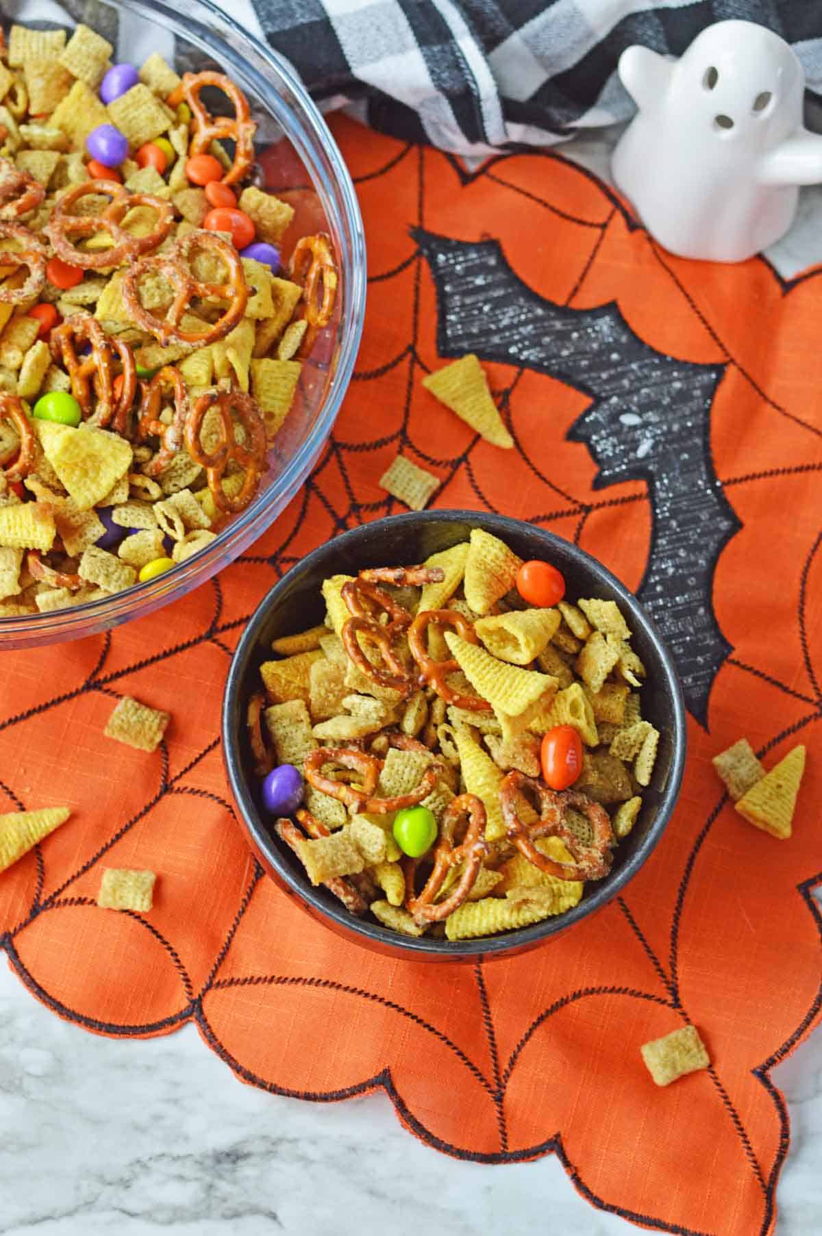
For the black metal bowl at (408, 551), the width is 14 cm.
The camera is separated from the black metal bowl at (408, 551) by 62 cm.
